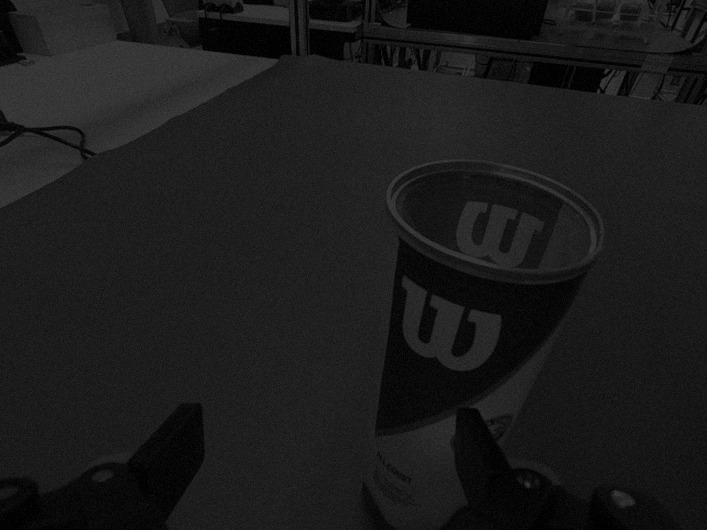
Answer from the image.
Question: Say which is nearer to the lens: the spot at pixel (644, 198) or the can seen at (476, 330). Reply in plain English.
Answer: Pretty sure it's the can seen at (476, 330).

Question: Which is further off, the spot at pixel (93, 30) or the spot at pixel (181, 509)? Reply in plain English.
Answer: I think the spot at pixel (93, 30).

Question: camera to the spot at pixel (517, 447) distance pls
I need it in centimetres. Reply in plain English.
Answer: Around 30.2 cm.

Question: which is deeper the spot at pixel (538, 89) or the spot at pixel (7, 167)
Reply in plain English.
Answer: The spot at pixel (538, 89), by depth.

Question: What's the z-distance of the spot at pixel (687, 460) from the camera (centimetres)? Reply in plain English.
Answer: Estimated at 29.9 cm.

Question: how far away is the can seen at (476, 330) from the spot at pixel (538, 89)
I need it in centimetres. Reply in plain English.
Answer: Around 106.2 cm.

